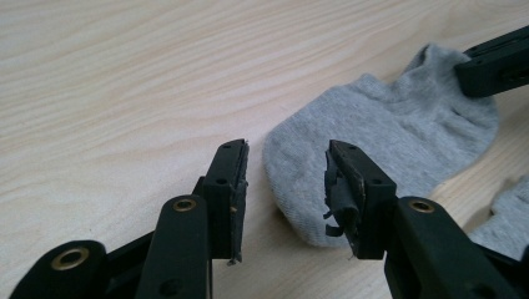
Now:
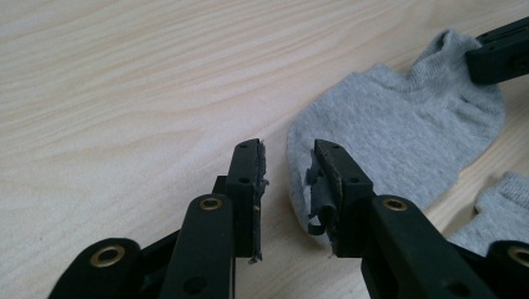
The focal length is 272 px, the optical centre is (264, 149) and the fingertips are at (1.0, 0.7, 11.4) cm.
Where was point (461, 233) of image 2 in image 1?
[476, 233]
